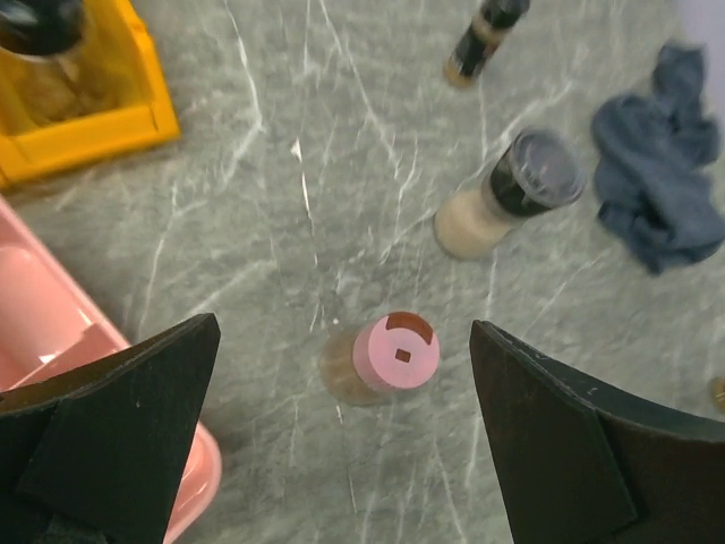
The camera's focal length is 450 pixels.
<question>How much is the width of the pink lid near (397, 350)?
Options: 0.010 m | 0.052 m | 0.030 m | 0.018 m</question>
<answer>0.052 m</answer>
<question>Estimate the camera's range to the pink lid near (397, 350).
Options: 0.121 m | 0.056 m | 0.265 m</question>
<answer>0.265 m</answer>
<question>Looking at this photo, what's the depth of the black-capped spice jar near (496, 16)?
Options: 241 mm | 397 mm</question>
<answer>397 mm</answer>
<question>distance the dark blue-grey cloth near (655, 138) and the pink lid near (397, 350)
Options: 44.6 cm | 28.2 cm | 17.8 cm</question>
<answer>44.6 cm</answer>
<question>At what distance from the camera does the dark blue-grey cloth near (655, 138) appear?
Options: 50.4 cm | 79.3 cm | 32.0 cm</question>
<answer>50.4 cm</answer>
